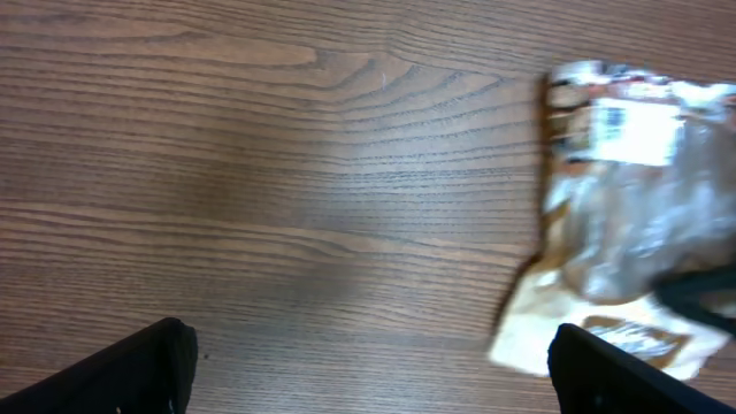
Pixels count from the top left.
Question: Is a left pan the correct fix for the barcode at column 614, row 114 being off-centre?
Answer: No

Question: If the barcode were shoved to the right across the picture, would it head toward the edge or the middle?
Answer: The edge

